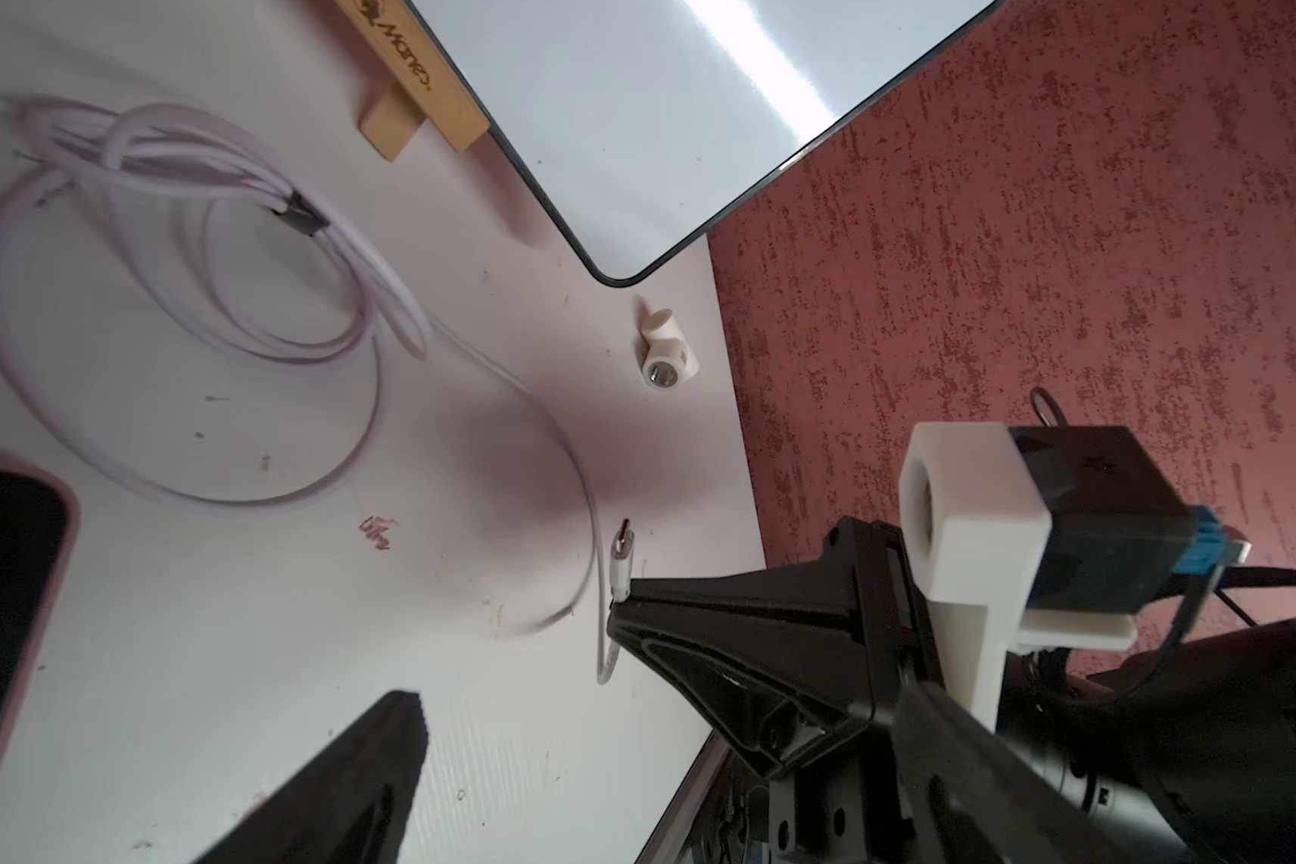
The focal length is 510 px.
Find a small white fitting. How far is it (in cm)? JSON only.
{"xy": [668, 363], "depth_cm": 46.8}
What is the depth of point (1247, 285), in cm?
56.7
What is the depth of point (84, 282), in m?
0.150
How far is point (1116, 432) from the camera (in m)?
0.120
